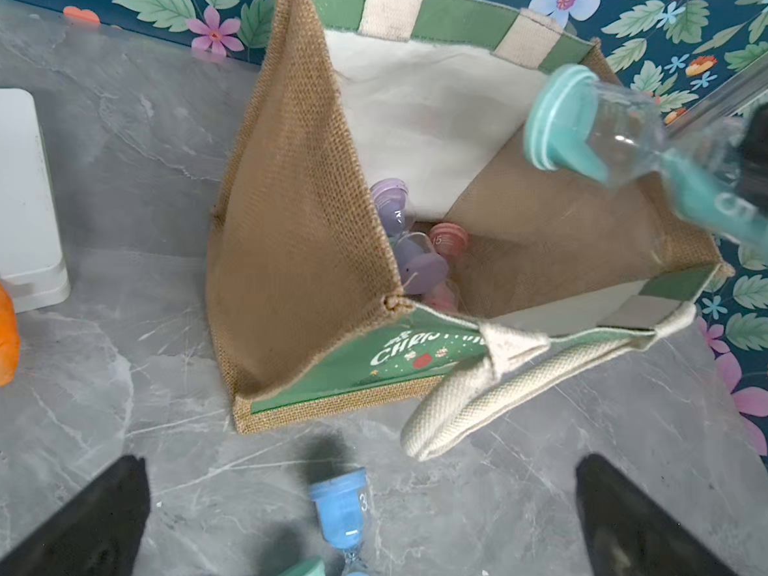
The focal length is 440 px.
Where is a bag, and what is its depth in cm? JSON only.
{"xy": [404, 72], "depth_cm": 30.4}
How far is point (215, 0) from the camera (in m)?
0.454
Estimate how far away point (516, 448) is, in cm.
41.5
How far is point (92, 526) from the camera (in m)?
0.074
